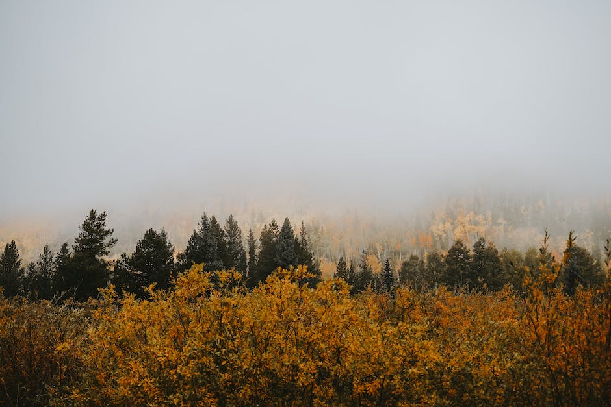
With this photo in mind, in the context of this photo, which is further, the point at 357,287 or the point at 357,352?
the point at 357,287

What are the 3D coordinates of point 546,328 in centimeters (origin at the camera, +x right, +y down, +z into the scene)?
(386, 201, 458)

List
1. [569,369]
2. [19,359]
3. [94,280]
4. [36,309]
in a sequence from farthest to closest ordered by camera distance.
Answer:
[94,280] → [36,309] → [19,359] → [569,369]

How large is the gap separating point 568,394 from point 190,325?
6.28 meters

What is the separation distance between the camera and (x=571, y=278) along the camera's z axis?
37094mm

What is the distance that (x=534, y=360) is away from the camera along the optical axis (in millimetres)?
5230

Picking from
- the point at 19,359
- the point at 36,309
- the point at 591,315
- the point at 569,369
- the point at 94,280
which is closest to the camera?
the point at 569,369

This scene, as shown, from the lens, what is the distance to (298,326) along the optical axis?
206 inches

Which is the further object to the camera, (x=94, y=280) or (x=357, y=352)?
(x=94, y=280)

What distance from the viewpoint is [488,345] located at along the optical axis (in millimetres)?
5977

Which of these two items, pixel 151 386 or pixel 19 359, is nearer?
pixel 151 386

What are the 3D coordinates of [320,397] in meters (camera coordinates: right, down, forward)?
(0.25, 3.32, 4.89)

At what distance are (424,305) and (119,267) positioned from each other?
2895 centimetres

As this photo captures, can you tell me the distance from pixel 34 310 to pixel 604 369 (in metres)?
13.5

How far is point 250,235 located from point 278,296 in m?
75.5

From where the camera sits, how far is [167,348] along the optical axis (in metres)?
4.85

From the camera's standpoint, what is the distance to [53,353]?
757 cm

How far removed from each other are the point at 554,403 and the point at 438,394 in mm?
1586

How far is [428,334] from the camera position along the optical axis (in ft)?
21.5

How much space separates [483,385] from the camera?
16.3ft

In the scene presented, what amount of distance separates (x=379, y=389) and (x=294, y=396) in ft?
4.84

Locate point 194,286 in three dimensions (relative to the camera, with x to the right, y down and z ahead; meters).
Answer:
(-2.52, 1.88, 6.46)

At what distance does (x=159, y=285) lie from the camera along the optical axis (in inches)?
1146
